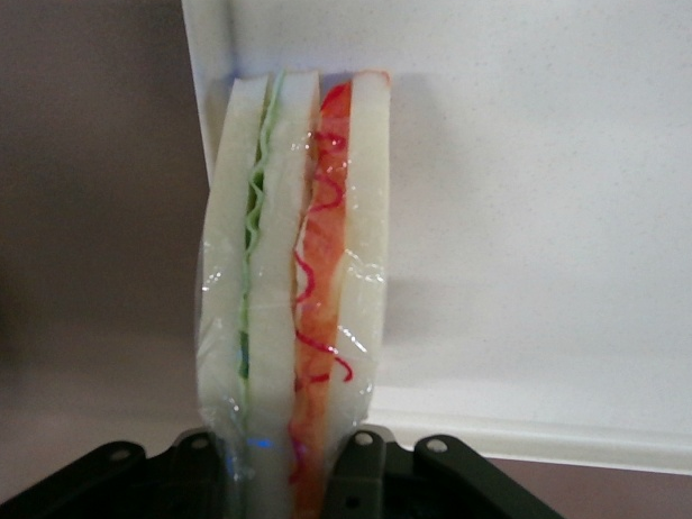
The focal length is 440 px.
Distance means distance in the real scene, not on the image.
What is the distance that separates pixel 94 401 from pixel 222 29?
228 mm

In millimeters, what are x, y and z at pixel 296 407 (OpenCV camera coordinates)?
(-12, 37, 108)

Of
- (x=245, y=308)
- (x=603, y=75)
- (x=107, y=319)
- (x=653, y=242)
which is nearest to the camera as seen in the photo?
(x=245, y=308)

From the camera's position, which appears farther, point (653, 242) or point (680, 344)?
point (680, 344)

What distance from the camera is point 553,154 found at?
15.4 centimetres

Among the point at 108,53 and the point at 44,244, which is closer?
the point at 108,53

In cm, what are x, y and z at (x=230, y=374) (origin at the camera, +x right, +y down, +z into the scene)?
(-2.9, 2.9, 10.9)

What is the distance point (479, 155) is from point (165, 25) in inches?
4.53

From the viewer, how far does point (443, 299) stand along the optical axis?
0.634 feet

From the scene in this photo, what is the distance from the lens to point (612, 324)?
193 millimetres

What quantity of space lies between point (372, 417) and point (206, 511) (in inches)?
6.51

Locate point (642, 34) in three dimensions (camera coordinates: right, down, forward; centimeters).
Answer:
(8.9, -6.8, 13.3)

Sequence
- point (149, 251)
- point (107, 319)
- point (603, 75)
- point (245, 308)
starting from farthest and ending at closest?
1. point (107, 319)
2. point (149, 251)
3. point (603, 75)
4. point (245, 308)

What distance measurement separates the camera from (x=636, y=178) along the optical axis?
0.156 metres

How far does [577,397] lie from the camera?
8.71 inches

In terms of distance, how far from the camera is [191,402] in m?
0.251

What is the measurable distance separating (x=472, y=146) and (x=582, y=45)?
0.142 ft

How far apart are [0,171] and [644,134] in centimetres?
24.6

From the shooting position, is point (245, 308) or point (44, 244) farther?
point (44, 244)

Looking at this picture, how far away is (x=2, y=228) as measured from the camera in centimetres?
19.5

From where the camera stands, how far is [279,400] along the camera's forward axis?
108 millimetres

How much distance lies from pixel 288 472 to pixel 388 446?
0.027 meters

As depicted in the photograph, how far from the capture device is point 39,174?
17.9 centimetres
